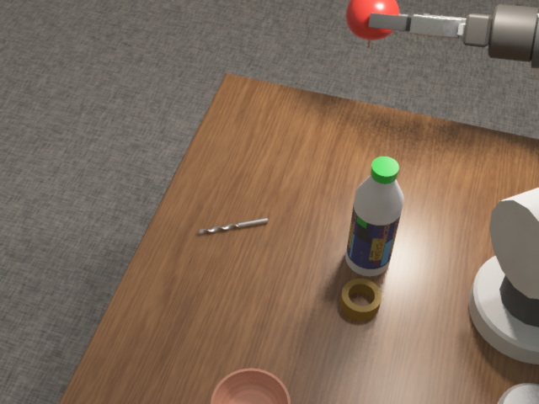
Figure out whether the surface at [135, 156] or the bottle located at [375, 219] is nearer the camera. bottle located at [375, 219]
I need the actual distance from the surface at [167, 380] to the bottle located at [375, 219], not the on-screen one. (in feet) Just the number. 1.0
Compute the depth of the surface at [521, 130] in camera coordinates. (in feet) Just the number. 6.7
